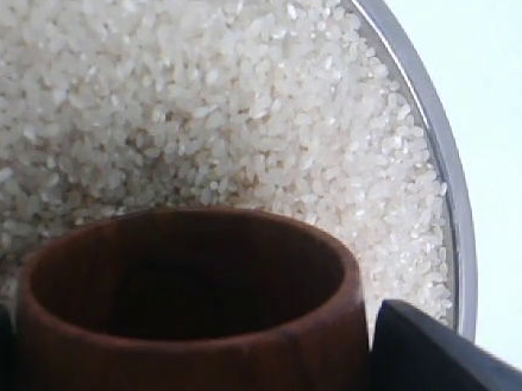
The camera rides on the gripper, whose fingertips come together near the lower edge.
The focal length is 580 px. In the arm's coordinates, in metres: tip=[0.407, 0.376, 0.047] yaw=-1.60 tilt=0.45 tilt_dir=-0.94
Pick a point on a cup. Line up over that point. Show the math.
Cup: pixel (192, 384)
Spot straight below the gripper: (192, 380)
Gap right in the picture: about -0.014 m
Gap up in the picture: about 0.013 m
Picture right, in the arm's axes = (cos(yaw), sin(yaw)) = (cos(-1.60), sin(-1.60)) = (-0.029, -1.000)
Picture up, in the arm's axes = (-sin(yaw), cos(yaw)) = (1.000, -0.029)
Move = gap right * picture right + gap up * picture up = -0.014 * (-0.029, -1.000) + 0.013 * (1.000, -0.029) = (0.013, 0.014) m
Goal = tip + move = (0.407, 0.376) + (0.013, 0.014) = (0.420, 0.390) m
Distance to move = sqrt(0.013^2 + 0.014^2) = 0.019 m
Lined up already (within 0.02 m)? 0.019 < 0.02, so yes
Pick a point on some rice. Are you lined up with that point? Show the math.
Rice: pixel (44, 98)
Spot straight below the gripper: (192, 380)
Gap right in the picture: about -0.027 m
Gap up in the picture: about 0.057 m
Picture right, in the arm's axes = (cos(yaw), sin(yaw)) = (cos(-1.60), sin(-1.60)) = (-0.029, -1.000)
Picture up, in the arm's axes = (-sin(yaw), cos(yaw)) = (1.000, -0.029)
Move = gap right * picture right + gap up * picture up = -0.027 * (-0.029, -1.000) + 0.057 * (1.000, -0.029) = (0.058, 0.025) m
Goal = tip + move = (0.407, 0.376) + (0.058, 0.025) = (0.465, 0.401) m
Distance to move = sqrt(0.058^2 + 0.025^2) = 0.063 m
Lined up (within 0.02 m)? 0.063 >= 0.02, so no
